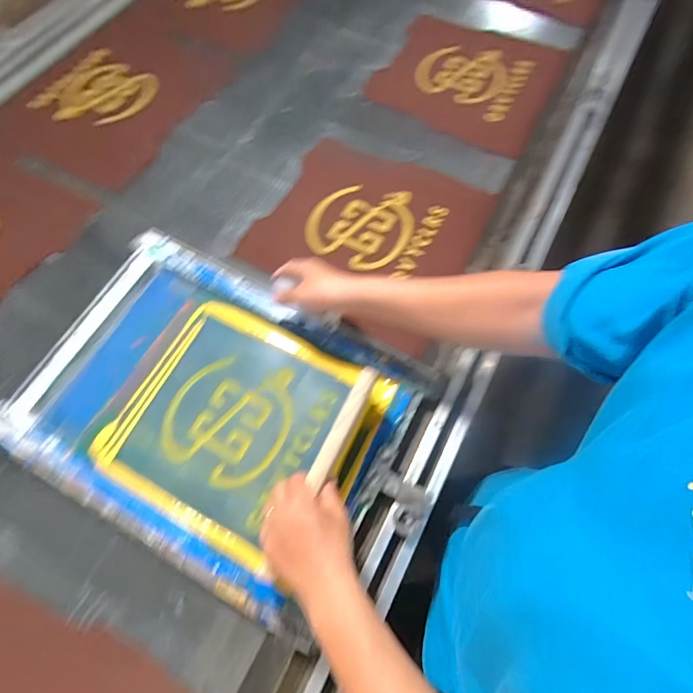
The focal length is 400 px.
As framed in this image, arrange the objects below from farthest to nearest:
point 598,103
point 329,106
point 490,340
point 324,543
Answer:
point 329,106 > point 598,103 > point 490,340 > point 324,543

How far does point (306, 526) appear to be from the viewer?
402 mm

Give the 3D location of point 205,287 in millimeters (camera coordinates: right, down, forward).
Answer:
(-238, -101, 687)

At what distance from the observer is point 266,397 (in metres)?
0.636

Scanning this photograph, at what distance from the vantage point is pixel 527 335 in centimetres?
44.9

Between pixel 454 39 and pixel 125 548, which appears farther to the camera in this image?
pixel 454 39

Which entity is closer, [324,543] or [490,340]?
[324,543]

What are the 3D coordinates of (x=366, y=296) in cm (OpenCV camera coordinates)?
(2.6, -6.6, 53.3)

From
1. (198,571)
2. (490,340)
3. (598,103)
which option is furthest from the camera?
(598,103)

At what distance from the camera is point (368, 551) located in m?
0.538

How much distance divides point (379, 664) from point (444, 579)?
0.948 ft

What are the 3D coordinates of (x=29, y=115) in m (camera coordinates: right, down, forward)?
(-0.727, -0.531, 0.923)

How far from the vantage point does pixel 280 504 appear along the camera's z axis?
428mm

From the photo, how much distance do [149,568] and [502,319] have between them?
56.5cm

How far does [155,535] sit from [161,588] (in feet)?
0.231

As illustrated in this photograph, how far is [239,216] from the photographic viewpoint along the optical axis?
802 millimetres

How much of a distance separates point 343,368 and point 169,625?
1.363 feet

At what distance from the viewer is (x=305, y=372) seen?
0.649 meters

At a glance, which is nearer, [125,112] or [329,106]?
[125,112]

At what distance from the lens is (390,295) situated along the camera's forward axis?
0.517 meters

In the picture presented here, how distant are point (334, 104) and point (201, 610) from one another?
44.23 inches

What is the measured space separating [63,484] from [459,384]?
589 mm

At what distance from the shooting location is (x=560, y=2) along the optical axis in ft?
4.544
